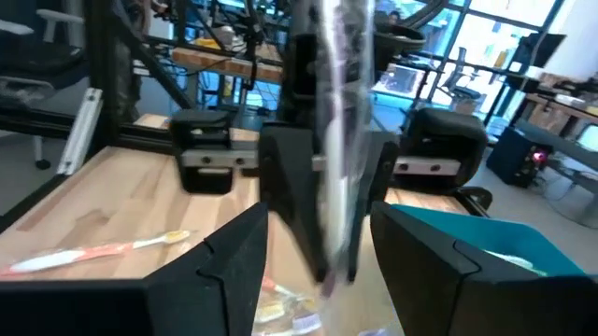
[request] What planar move lines the claw up with the toothbrush at x=54, y=259, no forward motion, in cm? Positive means left and down.
[reply] 27.6, 15.6
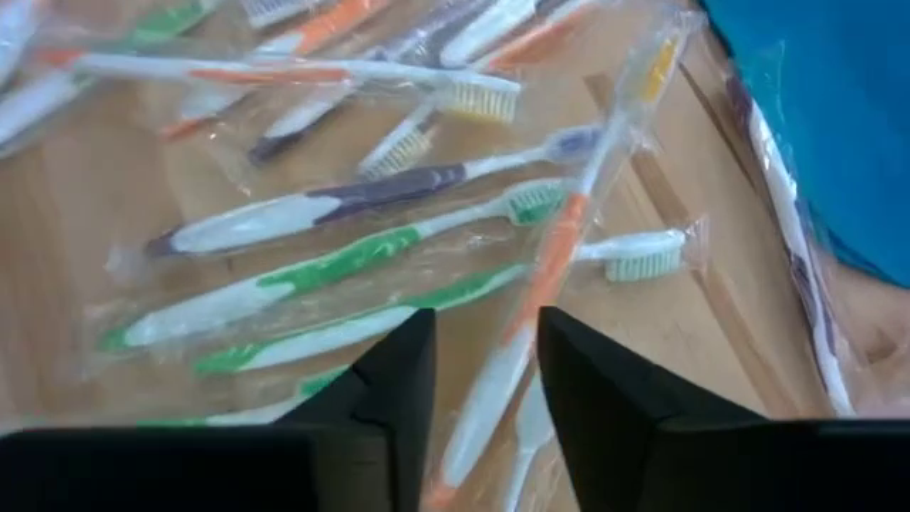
[request] What planar move lines the claw up with the green-bristled toothbrush at x=336, y=334, no forward motion, in cm? Use signs: + is left and down.
[reply] 5.3, 3.1
